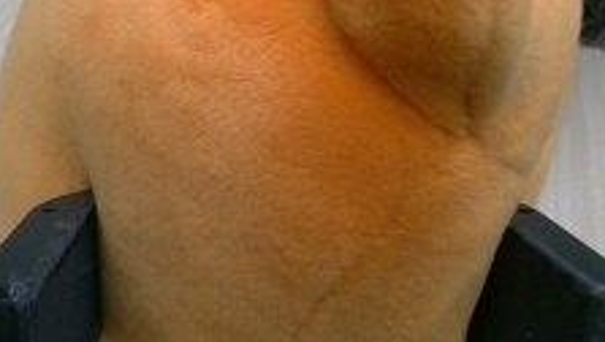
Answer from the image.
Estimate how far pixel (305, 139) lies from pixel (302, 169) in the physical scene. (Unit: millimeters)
4 millimeters
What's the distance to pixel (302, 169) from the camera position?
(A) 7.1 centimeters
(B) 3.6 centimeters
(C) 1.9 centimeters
(A)
